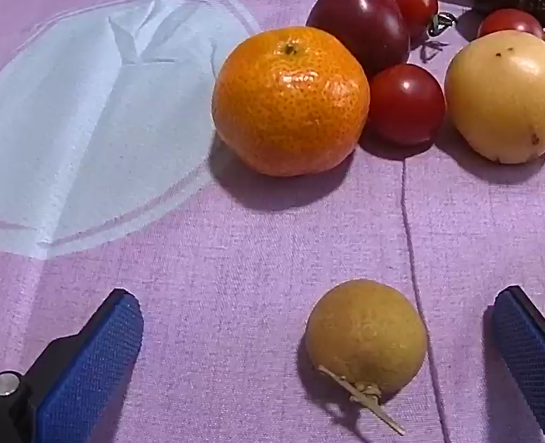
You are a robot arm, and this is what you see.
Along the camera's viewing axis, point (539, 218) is 124 mm out.
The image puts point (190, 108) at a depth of 162 mm.
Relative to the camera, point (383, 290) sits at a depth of 99 mm.
